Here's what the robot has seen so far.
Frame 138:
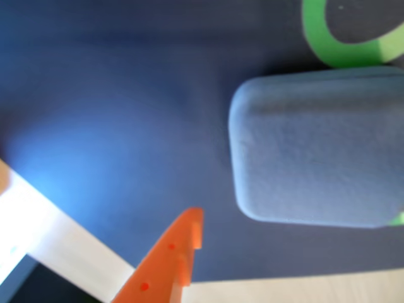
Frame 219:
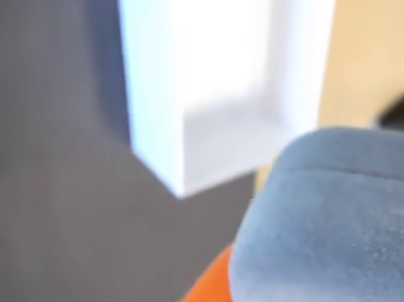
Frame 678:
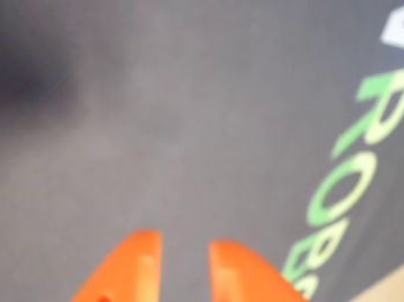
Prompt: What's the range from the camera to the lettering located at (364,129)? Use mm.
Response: about 298 millimetres

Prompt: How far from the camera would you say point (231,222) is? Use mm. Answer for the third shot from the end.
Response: about 147 millimetres

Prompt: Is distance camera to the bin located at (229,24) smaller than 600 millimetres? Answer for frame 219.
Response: yes

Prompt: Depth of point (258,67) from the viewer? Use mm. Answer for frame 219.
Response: about 306 millimetres

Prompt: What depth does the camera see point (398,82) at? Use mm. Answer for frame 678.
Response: about 292 millimetres

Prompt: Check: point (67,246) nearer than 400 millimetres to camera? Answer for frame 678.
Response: yes

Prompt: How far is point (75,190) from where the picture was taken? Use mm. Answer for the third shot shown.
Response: about 144 millimetres

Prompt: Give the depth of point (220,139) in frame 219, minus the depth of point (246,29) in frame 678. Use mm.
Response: 131 millimetres

